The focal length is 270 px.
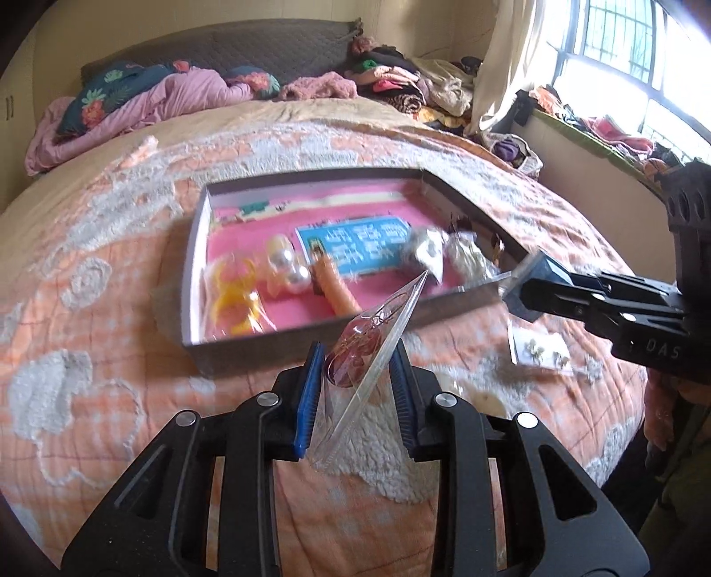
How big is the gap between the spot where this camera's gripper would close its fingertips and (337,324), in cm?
3.1

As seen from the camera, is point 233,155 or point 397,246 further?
point 233,155

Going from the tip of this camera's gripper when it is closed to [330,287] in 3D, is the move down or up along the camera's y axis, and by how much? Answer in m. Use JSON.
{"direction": "up", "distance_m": 0.031}

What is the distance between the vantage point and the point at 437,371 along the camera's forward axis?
0.184 m

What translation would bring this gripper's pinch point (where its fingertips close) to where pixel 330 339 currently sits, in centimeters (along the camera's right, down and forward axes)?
(-1.5, 0.0, 3.4)

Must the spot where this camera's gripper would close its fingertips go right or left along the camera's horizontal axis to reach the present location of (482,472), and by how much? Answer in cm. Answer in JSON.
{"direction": "right", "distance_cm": 3.0}

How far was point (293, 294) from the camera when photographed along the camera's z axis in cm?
21.1

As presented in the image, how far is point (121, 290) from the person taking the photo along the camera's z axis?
0.191m

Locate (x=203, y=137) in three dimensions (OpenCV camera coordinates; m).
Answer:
(-0.411, -0.395, 0.582)

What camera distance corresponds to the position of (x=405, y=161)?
1.630 feet

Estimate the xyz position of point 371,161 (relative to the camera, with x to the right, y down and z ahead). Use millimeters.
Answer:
(31, -228, 476)

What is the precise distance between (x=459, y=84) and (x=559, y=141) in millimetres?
746

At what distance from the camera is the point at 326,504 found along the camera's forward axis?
11.4 centimetres

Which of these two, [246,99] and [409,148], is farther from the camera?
[246,99]

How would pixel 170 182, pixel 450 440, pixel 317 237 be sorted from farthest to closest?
pixel 170 182 > pixel 317 237 > pixel 450 440

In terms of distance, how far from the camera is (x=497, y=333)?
214mm

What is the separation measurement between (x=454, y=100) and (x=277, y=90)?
105.9 cm

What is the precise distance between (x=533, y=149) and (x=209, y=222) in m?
1.979

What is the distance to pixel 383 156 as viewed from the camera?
0.505m

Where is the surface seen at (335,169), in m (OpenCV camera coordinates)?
(-0.025, -0.146, 0.329)

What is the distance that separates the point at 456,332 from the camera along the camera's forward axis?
0.687ft

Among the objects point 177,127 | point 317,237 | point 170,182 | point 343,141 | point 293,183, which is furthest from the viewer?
point 177,127

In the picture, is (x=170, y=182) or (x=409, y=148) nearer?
(x=170, y=182)

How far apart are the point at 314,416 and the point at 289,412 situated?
1.1 cm

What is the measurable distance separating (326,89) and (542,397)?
1545 mm

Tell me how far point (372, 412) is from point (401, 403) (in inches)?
3.36

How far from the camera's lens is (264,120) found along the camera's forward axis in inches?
29.25
